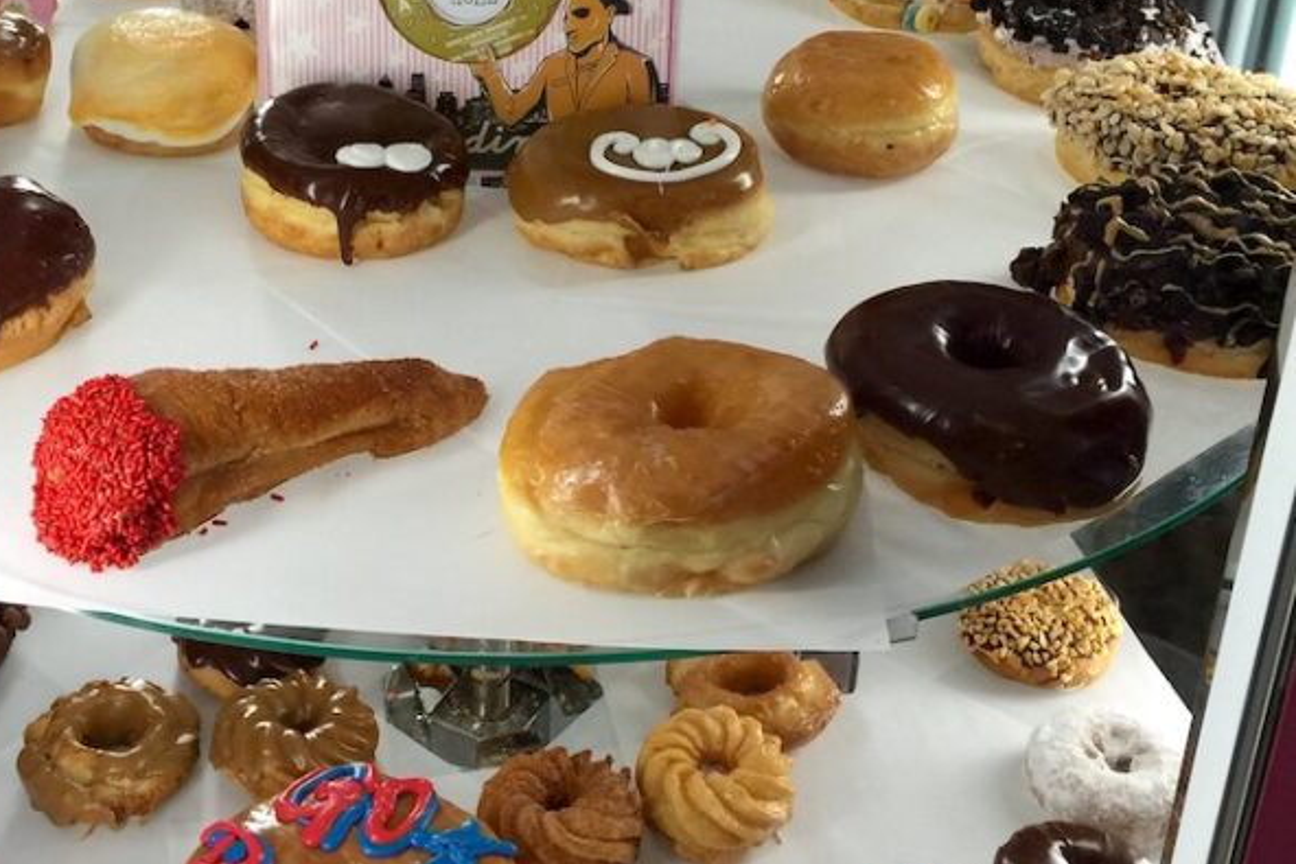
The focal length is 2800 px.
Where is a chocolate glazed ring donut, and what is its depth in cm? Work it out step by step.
Pixel: (992, 401)
Opposite edges: (830, 337), (1143, 458)
Size in the image = sqrt((1143 - 830)**2 + (458 - 337)**2) = 336 px
Real size ~ 12.2 cm
Distance from the camera = focal length * real size / size in the image = 2800 * 12.2 / 336 = 101.7 cm
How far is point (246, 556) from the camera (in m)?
0.987
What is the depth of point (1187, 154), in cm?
118.1
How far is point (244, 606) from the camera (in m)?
0.956
